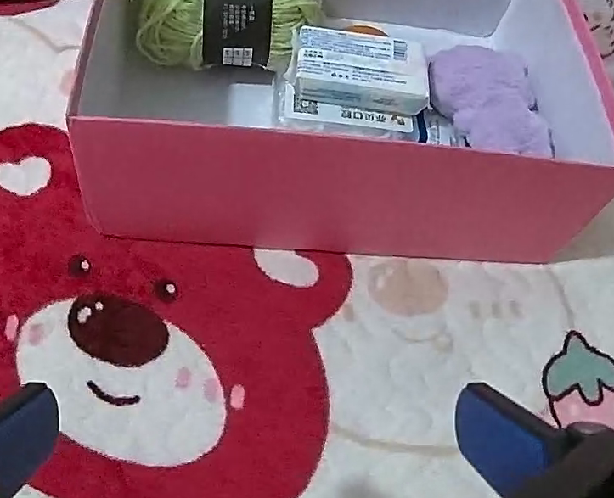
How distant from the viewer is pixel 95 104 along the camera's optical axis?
12.47 inches

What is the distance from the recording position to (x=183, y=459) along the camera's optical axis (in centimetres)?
29.7

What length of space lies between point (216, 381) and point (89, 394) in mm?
66

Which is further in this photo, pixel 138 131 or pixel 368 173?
pixel 368 173

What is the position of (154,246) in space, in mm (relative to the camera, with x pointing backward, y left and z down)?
(-354, 86, -2)

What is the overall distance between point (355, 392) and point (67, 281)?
168 mm

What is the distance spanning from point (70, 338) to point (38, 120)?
15.5cm

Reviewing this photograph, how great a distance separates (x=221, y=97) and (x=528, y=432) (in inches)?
13.59

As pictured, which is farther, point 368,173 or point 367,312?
point 367,312

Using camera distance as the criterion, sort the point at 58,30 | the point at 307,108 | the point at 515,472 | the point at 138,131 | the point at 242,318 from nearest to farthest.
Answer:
the point at 515,472, the point at 138,131, the point at 242,318, the point at 307,108, the point at 58,30

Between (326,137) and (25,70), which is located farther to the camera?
(25,70)

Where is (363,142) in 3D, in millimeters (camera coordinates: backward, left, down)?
(-277, -25, -47)

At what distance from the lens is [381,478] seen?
309mm

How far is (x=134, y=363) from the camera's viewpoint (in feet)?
1.042

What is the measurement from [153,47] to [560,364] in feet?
1.056

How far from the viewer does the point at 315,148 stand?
0.282m

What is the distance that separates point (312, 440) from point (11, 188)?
23.1 centimetres

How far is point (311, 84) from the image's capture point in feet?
1.201

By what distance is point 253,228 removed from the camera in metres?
0.344

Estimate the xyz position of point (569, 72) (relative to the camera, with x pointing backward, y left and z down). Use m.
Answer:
(-0.368, -0.168, -0.111)

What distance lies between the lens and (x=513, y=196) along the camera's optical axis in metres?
0.318

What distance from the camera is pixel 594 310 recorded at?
378 mm

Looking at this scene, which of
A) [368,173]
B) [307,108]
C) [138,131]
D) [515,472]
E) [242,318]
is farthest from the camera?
[307,108]
